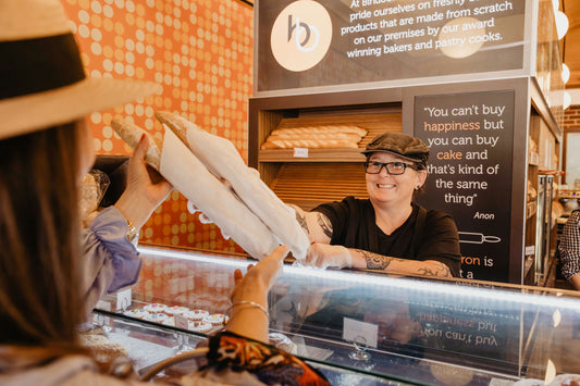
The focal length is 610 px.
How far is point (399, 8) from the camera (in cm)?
271.8
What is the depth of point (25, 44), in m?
0.93
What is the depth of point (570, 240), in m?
2.60
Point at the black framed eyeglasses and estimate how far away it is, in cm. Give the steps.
Pixel: (387, 166)
Endpoints: (365, 167), (414, 167)
Size in pixels = 414 − 365 = 49 px
True size ≈ 16.8 cm
Depth = focal length × true size / size in pixels = 610 × 16.8 / 49 = 209.1 cm
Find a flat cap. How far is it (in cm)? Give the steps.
Pixel: (399, 146)
Endpoints: (370, 141), (428, 151)
Size in pixels = √((428 − 370)² + (151 − 141)²) = 59 px
True size ≈ 19.9 cm
Depth = focal length × true size / size in pixels = 610 × 19.9 / 59 = 205.7 cm
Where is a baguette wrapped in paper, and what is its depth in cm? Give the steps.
Pixel: (204, 189)
Endpoints: (114, 120), (271, 250)
Size in pixels = √((271 − 114)² + (250 − 120)²) = 204 px
True size ≈ 45.3 cm
Depth = focal length × true size / size in pixels = 610 × 45.3 / 204 = 135.5 cm
